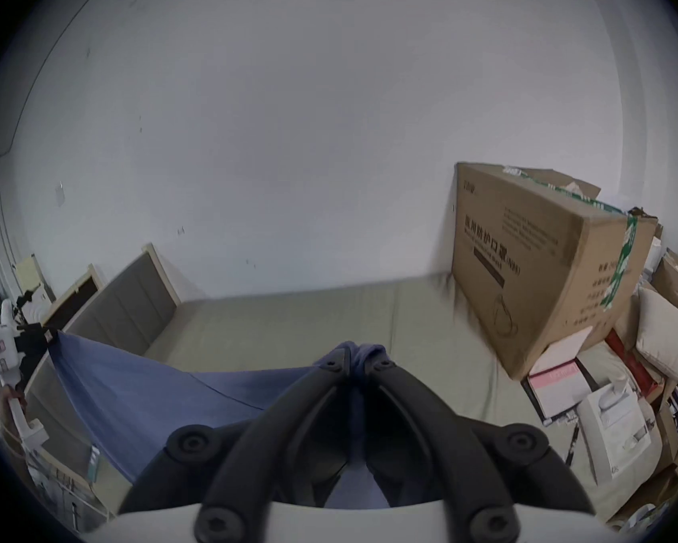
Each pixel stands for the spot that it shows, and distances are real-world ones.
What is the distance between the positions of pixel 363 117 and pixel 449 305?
2.556ft

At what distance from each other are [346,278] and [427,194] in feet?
1.679

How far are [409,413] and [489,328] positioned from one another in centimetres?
77.7

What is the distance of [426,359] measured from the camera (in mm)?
641

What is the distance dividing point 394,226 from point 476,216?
1.102 feet

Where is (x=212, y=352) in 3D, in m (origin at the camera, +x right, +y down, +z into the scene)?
(-0.505, 0.327, 0.786)

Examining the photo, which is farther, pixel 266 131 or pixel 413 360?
pixel 266 131

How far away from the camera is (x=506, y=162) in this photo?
0.716 meters

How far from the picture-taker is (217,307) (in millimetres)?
1047

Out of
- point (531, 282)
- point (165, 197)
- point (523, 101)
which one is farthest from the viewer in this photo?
point (165, 197)

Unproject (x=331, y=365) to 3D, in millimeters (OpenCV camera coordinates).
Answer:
(-4, 43, 99)

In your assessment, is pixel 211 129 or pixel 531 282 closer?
pixel 531 282

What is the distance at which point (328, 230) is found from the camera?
92.1 centimetres

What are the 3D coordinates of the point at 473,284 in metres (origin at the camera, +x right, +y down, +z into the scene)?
(0.510, 0.057, 0.762)

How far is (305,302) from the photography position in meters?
0.991

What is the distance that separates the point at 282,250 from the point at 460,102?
37.54 inches

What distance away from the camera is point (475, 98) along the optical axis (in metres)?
0.589

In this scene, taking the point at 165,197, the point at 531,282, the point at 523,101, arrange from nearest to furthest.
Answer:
the point at 531,282, the point at 523,101, the point at 165,197

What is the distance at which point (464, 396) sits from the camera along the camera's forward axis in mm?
505

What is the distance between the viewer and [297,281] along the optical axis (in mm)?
1059

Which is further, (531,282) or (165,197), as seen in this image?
(165,197)

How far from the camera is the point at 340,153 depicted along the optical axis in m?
0.756

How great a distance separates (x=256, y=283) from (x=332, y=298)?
0.391 meters
